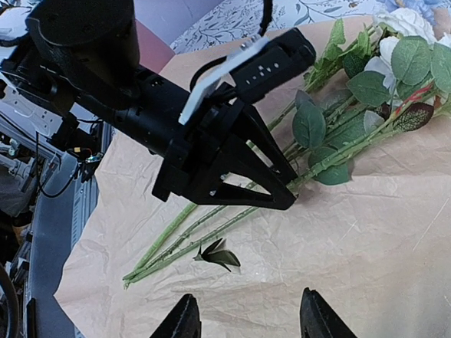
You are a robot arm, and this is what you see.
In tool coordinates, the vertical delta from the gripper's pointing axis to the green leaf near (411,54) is 4 inches up.
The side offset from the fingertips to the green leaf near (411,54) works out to 5 inches to the right.
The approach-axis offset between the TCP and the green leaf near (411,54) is 5 inches.
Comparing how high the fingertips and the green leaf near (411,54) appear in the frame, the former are lower.
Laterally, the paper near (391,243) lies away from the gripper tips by 4 inches to the right.
